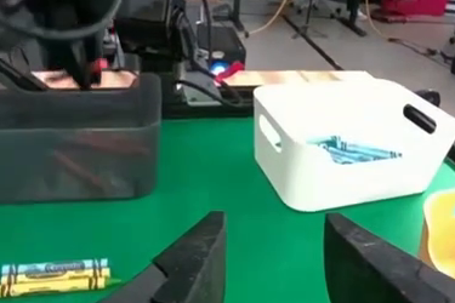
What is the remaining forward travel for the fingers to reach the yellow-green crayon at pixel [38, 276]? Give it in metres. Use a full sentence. The approach depth from the fingertips to the yellow-green crayon at pixel [38, 276] is about 0.149 metres.
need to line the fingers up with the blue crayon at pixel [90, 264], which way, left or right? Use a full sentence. Relative to the end effector, the blue crayon at pixel [90, 264] falls on the left.
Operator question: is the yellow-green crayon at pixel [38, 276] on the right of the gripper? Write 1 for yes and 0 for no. 0
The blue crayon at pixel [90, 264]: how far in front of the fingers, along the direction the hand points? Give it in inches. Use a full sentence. Looking down the gripper's axis, the fingertips are behind the blue crayon at pixel [90, 264] by 6.5 inches.
